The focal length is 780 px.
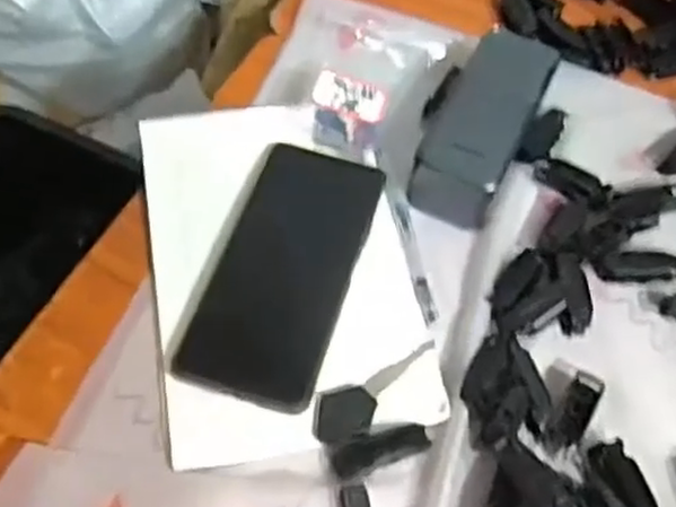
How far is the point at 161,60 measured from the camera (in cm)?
111.7

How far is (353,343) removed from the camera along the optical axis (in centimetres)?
44.1

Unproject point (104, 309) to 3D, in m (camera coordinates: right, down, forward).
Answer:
(-0.135, 0.032, 0.451)

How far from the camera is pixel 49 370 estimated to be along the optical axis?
17.00 inches

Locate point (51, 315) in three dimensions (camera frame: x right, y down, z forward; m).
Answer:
(-0.163, 0.035, 0.444)

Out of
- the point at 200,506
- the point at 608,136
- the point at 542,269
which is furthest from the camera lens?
the point at 608,136

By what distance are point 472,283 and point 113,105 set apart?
31.20 inches

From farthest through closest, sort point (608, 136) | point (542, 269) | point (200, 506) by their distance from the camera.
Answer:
point (608, 136)
point (542, 269)
point (200, 506)

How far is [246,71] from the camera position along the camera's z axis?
57.5 cm

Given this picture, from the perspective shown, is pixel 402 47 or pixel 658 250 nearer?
pixel 658 250

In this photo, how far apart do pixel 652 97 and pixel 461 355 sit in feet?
0.80

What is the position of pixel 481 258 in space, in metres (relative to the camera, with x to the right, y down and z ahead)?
(0.087, 0.002, 0.480)

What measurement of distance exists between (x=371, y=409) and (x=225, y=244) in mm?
131

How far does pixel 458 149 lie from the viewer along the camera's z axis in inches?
18.60

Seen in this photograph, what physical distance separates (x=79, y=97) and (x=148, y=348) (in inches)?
28.93

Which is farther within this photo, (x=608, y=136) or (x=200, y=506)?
(x=608, y=136)

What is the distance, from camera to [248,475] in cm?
40.9

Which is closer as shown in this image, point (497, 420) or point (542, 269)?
point (497, 420)

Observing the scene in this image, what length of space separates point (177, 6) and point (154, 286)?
28.13 inches

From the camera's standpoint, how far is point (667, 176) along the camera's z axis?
1.700 feet

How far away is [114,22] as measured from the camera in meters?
1.00

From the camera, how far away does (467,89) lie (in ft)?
1.64

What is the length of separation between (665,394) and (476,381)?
113 millimetres
